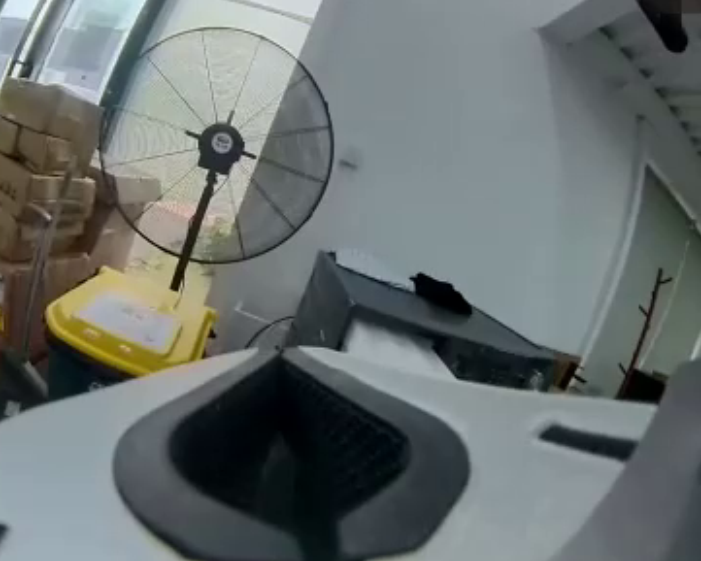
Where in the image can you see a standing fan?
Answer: <224, 144>
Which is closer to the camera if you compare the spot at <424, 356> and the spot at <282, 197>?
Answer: The spot at <424, 356>.
